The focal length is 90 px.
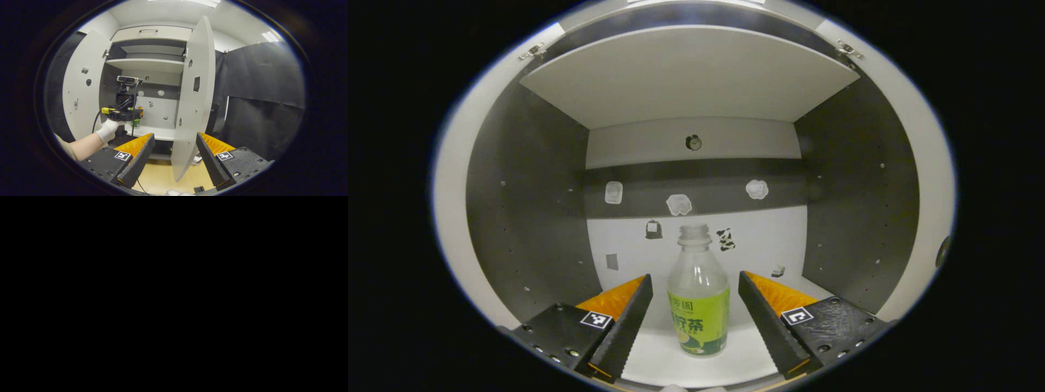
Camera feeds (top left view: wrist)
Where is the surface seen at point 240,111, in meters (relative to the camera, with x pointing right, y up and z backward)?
(0.707, -0.139, -0.727)

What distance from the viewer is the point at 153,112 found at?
0.68m

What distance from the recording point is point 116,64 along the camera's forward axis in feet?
1.40

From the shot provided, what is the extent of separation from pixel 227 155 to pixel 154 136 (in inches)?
17.91

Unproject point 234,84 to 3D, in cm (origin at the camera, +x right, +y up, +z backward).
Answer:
(69.6, 21.0, -81.3)

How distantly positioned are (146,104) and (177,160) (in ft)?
1.68

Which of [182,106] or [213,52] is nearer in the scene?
[213,52]

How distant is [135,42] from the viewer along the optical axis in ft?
1.28

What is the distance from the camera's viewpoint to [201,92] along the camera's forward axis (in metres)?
0.18

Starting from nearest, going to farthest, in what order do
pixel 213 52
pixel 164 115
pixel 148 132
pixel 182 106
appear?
pixel 213 52
pixel 182 106
pixel 148 132
pixel 164 115

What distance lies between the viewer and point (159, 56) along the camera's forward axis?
0.62 metres

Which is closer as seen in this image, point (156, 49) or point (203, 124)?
point (203, 124)

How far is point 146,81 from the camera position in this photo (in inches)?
25.43

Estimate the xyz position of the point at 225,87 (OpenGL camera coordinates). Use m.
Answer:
(0.640, 0.170, -0.948)

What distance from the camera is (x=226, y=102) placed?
3.213ft

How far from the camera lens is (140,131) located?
48.5 cm

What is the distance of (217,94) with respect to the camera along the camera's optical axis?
0.96m

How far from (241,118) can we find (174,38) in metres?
0.99

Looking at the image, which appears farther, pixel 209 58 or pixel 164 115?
pixel 164 115

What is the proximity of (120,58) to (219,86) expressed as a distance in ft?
3.53

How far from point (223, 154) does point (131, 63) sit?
0.58 meters

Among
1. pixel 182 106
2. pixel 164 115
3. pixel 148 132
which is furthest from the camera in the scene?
pixel 164 115

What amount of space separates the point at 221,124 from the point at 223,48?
48.67 inches
